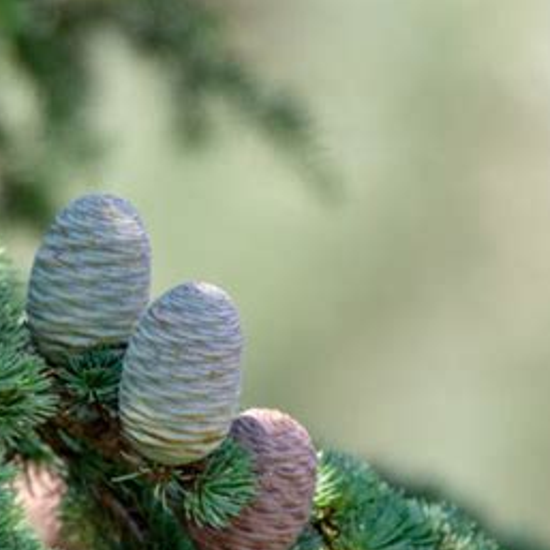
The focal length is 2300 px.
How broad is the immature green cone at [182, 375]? Approximately 4.4 centimeters.
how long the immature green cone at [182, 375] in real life Somewhere around 6.9 centimeters.
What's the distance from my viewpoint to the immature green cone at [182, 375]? Roughly 85.7 centimeters.
